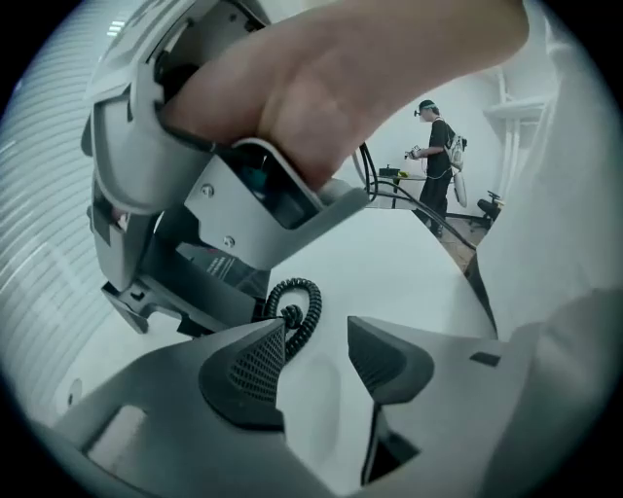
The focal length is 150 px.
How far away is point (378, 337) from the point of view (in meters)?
0.064

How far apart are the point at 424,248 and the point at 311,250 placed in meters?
0.304

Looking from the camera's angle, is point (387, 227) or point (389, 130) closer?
point (387, 227)

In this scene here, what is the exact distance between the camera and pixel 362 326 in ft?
0.257

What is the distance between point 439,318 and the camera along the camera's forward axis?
189 mm

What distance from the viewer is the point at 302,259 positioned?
1.155ft

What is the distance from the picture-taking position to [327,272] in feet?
1.018

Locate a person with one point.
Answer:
(439, 175)

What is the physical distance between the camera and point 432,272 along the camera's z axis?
270 millimetres

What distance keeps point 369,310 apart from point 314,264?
6.13 inches

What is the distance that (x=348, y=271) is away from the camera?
1.003 ft

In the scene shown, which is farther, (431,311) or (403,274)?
(403,274)

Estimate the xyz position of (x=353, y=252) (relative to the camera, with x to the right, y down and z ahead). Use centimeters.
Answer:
(10.3, 1.0, 35.4)

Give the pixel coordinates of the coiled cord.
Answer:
(298, 309)

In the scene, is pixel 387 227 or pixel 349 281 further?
pixel 387 227

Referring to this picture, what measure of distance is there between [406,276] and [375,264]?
73 millimetres

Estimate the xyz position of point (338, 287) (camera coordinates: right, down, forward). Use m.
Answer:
(0.051, 0.076, 0.277)

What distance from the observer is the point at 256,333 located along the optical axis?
2.74 inches

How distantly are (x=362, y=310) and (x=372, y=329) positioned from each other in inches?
7.03
